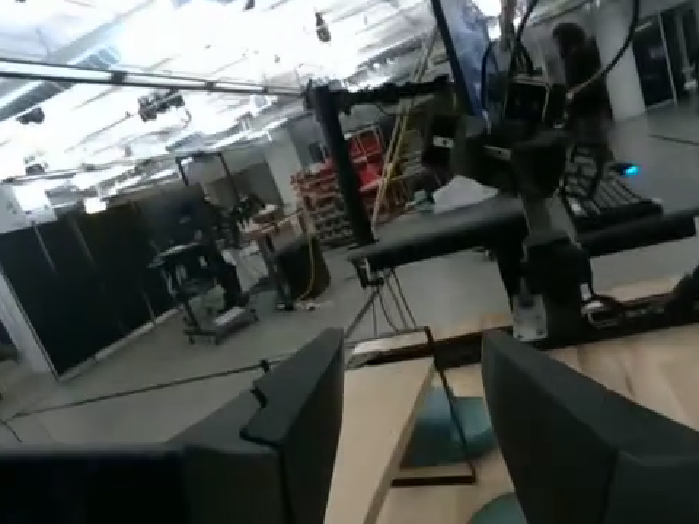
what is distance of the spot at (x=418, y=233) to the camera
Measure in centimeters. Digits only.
105.7
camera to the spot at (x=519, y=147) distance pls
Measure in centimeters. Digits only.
46.8
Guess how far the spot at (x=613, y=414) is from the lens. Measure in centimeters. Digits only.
6.4
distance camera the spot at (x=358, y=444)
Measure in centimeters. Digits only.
36.8
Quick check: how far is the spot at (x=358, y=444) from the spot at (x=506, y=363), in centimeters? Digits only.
30.7
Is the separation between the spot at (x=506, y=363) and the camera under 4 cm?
No
